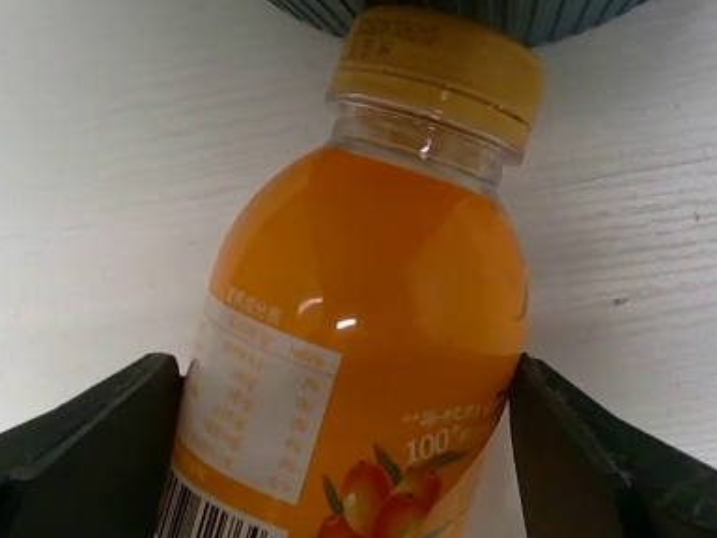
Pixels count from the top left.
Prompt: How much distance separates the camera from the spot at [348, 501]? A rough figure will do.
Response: Around 0.11 metres

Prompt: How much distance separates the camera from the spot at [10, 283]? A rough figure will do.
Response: Around 0.20 metres

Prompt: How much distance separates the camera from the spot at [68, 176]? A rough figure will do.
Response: Around 0.19 metres

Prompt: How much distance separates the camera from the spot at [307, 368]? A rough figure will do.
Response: Around 0.11 metres

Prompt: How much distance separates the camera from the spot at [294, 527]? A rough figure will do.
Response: Around 0.11 metres

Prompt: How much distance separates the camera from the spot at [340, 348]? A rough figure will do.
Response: Around 0.11 metres

